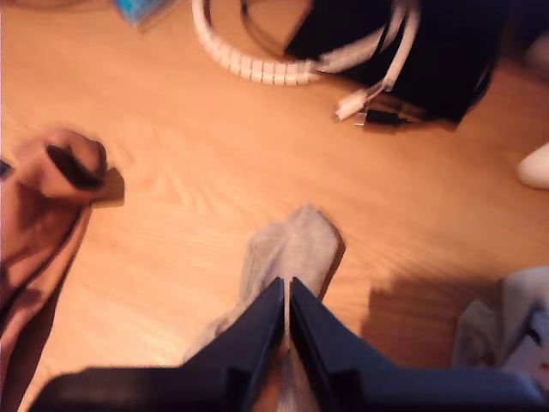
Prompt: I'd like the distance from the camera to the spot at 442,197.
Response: 13.0 inches.

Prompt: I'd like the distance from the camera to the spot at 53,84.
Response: 15.4 inches.

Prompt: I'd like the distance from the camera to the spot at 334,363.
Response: 3.1 inches.

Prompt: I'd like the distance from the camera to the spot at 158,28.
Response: 16.3 inches.

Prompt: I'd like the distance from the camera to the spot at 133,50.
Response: 15.9 inches.

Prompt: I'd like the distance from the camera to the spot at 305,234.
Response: 11.8 inches.

